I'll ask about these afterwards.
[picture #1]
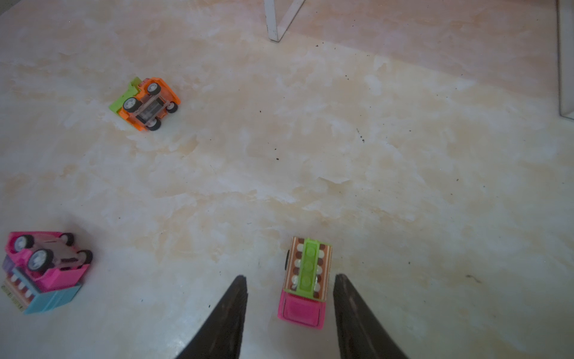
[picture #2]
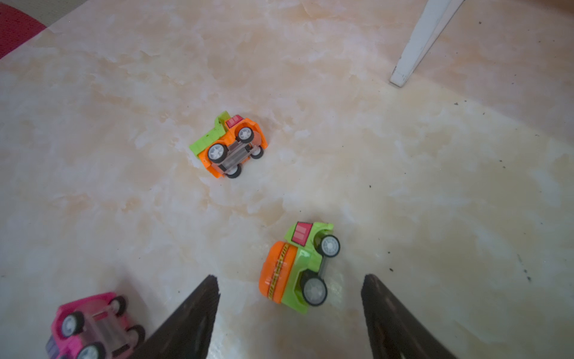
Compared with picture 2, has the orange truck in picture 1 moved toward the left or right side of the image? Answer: Left.
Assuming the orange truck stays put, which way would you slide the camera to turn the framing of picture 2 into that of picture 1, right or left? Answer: Right.
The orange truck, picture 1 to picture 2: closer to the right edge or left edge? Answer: Right edge.
